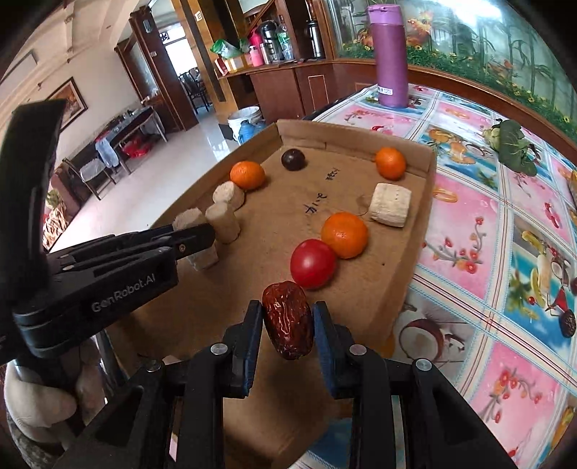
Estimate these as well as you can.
1. Looking at this photo, what's the depth of the point at (459, 215)?
A) 0.658 metres
B) 0.255 metres
C) 0.159 metres
D) 0.410 metres
C)
2. Checking: how far is the point at (271, 408) from my camera right now?
A) 0.109 metres
B) 0.056 metres
A)
3. Say the depth of the point at (344, 215).
A) 0.149 metres
B) 0.099 metres
A)
4. If I'm looking through this camera, how far away is the point at (266, 270)?
A) 0.080 metres
B) 0.038 metres
C) 0.167 metres
D) 0.019 metres
C)
5. Which is the more distant of the point at (284, 341) and the point at (358, 324)?
A) the point at (284, 341)
B) the point at (358, 324)
B)
